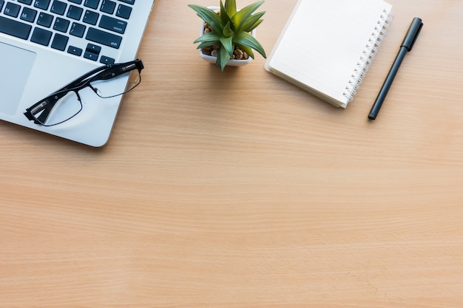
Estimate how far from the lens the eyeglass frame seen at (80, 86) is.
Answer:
71.7 centimeters
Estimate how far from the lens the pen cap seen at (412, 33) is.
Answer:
75.9 centimeters
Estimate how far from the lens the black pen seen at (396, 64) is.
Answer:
75.9 centimeters
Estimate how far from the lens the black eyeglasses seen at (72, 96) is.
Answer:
72.7 centimeters
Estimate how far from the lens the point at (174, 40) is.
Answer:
75.6 centimeters
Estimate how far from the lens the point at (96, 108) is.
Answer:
73.0 centimeters
